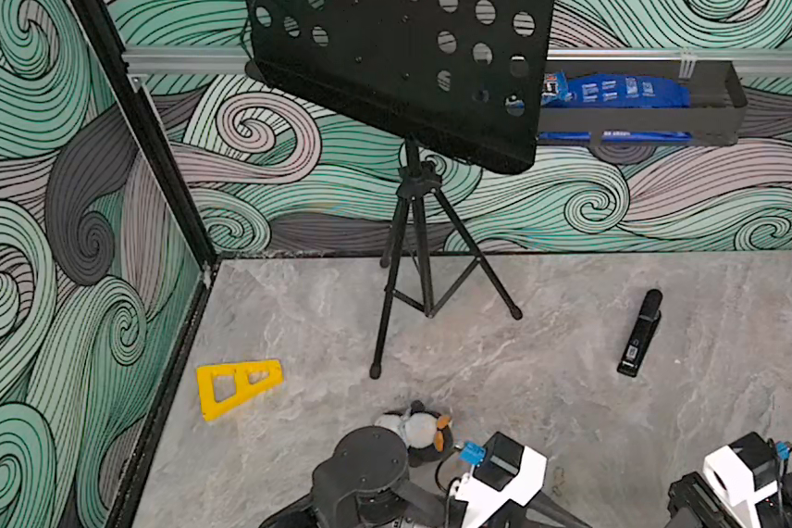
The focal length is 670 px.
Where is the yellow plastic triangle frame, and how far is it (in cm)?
(227, 387), 103.7 cm
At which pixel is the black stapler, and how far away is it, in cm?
(650, 310), 108.6 cm
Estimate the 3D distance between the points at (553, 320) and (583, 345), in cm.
6.8
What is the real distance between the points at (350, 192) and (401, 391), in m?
0.382
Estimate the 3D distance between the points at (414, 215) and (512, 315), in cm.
26.4
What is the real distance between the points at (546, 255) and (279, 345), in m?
0.503
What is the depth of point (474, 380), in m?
1.061
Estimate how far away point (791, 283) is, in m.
1.190
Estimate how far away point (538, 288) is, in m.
1.188
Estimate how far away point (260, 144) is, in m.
1.100
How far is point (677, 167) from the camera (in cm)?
114.0
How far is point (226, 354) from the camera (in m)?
1.095
